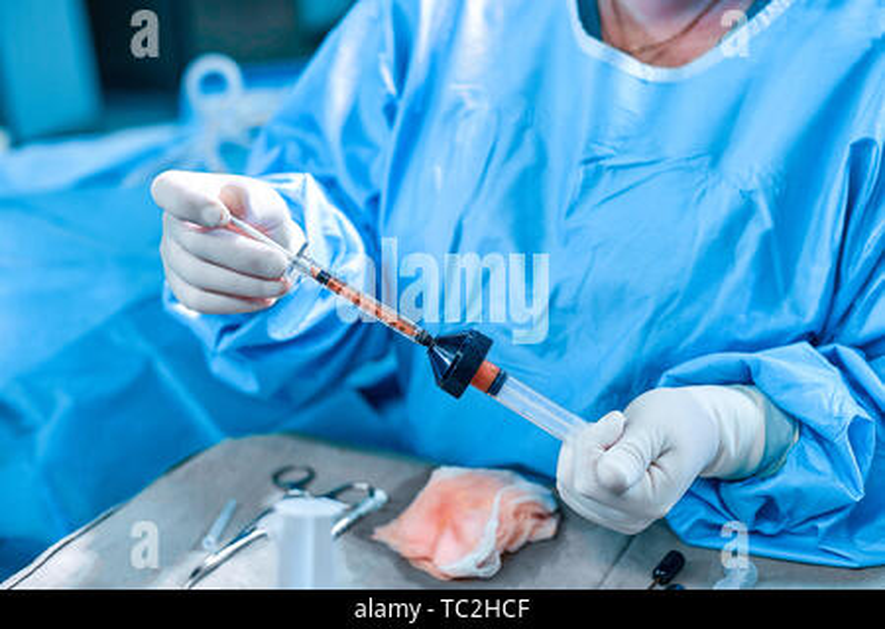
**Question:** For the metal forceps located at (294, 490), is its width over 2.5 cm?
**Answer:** yes

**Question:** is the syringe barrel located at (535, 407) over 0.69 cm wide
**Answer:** yes

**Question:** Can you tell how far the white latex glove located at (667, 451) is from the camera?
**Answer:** The camera is 81.1 cm from the white latex glove located at (667, 451).

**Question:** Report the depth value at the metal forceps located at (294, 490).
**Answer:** Its depth is about 93.0 cm.

